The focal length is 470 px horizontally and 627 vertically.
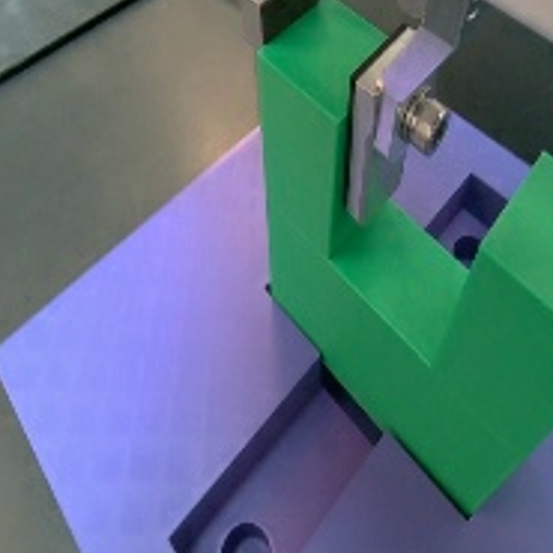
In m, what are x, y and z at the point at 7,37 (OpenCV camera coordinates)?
(-0.215, -0.144, 0.377)

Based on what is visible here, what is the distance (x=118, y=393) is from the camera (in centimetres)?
18.8

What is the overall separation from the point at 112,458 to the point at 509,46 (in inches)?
12.11

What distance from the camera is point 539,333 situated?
9.7 centimetres

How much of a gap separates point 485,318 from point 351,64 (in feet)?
0.198

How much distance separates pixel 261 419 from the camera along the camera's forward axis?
0.587ft

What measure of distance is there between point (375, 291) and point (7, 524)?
19.0 cm

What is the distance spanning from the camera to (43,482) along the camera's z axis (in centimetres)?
23.1

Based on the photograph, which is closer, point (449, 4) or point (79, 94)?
point (449, 4)

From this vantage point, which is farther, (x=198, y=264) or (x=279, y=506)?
(x=198, y=264)

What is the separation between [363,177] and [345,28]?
34 mm

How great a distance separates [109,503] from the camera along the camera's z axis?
169 mm

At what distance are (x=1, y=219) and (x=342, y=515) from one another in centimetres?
26.7

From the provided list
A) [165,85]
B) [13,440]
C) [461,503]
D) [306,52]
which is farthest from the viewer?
[165,85]

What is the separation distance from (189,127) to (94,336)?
17.2 centimetres

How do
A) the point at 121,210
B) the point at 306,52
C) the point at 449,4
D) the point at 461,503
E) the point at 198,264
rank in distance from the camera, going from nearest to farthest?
the point at 449,4
the point at 306,52
the point at 461,503
the point at 198,264
the point at 121,210

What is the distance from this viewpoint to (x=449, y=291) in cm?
14.6

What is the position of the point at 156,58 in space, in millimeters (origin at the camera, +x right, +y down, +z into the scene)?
(-97, -134, 381)

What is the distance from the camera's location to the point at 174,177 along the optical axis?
317 mm

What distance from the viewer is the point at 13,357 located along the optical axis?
19.8 cm

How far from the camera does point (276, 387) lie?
0.185 meters

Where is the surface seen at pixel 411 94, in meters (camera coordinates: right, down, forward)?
(0.031, -0.032, 0.105)

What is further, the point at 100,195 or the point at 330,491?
the point at 100,195
